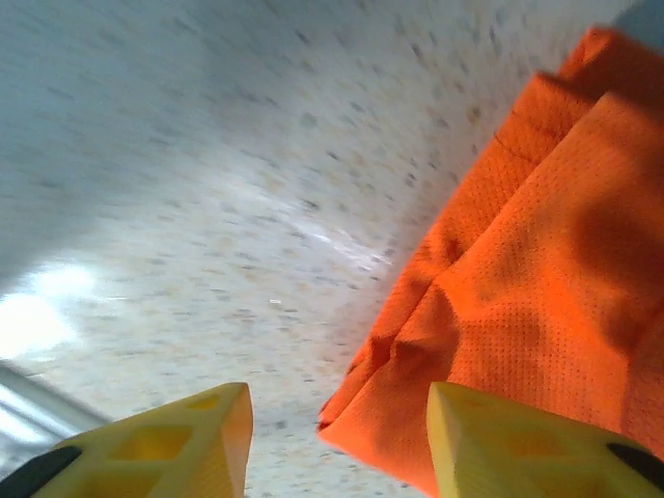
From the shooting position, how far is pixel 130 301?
16.9cm

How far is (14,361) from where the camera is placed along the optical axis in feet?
0.672

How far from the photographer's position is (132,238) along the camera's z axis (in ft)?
0.506

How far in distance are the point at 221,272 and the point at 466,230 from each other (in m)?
0.089

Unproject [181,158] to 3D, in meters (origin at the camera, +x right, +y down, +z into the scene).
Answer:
(-0.051, -0.032, 0.135)

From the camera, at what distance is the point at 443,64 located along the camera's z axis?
0.107 metres

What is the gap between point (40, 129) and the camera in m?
0.142

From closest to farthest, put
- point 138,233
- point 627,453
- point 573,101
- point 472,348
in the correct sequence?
point 627,453, point 573,101, point 472,348, point 138,233

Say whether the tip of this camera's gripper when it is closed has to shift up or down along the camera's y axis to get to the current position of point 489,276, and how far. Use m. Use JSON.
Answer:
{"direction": "up", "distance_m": 0.028}

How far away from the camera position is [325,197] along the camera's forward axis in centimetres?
13.0

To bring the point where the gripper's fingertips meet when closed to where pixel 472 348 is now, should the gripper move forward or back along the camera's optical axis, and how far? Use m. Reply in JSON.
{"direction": "forward", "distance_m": 0.024}

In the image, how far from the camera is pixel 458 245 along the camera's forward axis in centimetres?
11.2

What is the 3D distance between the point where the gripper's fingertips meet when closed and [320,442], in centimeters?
10.1

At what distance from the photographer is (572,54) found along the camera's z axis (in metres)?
0.099

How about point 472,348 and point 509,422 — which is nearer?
point 509,422

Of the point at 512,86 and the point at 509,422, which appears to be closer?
the point at 509,422

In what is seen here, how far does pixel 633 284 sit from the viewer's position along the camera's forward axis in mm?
96

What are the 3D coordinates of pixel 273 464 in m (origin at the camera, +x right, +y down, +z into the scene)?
(-0.029, 0.102, 0.194)

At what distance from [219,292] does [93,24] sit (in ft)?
0.314

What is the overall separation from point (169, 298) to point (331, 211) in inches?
3.11

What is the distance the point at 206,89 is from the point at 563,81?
0.321ft

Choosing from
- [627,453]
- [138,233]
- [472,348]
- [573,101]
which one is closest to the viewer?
[627,453]

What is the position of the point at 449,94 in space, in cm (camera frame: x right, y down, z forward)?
(3.2, -4.3, 11.0)

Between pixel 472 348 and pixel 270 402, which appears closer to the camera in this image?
pixel 472 348

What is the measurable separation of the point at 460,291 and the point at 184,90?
103 millimetres

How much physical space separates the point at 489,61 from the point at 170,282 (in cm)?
13.3

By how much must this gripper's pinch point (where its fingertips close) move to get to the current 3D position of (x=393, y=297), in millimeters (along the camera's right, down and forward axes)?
(17, -21, 32)
